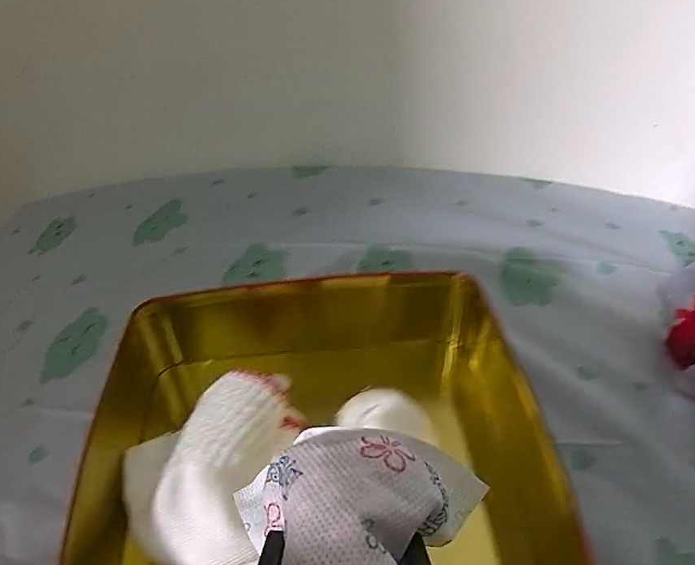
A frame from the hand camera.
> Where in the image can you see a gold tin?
(554, 469)
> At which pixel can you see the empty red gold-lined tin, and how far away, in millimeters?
I can't tell, because I don't see any empty red gold-lined tin.
